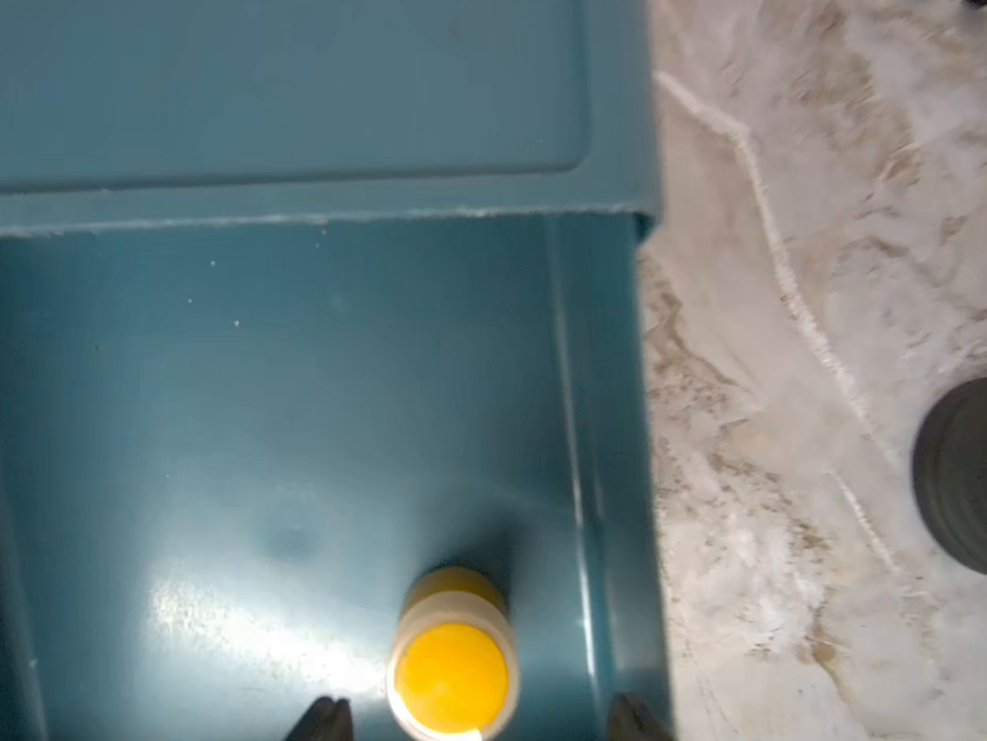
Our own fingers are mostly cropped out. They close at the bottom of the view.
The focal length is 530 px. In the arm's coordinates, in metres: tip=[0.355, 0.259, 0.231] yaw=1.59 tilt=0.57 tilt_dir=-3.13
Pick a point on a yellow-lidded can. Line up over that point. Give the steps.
Yellow-lidded can: pixel (452, 668)
Where the gripper would land: (484, 658)
Gap right in the image: about -0.008 m
Gap up in the image: about -0.003 m
Image right, in the arm's axes = (cos(yaw), sin(yaw)) = (cos(1.59), sin(1.59)) = (-0.019, 1.000)
Image up, in the arm's axes = (-sin(yaw), cos(yaw)) = (-1.000, -0.019)
Move = gap right * image right + gap up * image up = -0.008 * (-0.019, 1.000) + (-0.003) * (-1.000, -0.019) = (0.003, -0.008) m
New position = tip + move = (0.355, 0.259) + (0.003, -0.008) = (0.358, 0.251) m
Distance to move = sqrt(0.003^2 + (-0.008)^2) = 0.009 m
Lined up to begin with (within 0.02 m)? 0.009 < 0.02, so yes
